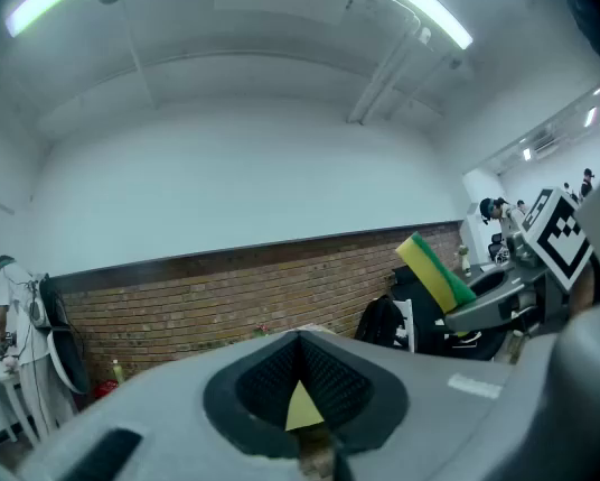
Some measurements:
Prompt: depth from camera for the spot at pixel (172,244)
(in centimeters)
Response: Roughly 98.3 cm from the viewpoint.

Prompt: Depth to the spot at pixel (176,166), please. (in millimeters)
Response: It's 1113 mm away.

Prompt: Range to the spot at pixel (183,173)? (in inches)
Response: Maybe 43.9 in.

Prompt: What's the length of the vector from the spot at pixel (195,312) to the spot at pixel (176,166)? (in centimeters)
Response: approx 115.0 cm

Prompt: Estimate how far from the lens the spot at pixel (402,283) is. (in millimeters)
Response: The depth is 1341 mm.

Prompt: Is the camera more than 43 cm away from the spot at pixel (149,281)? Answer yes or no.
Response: Yes

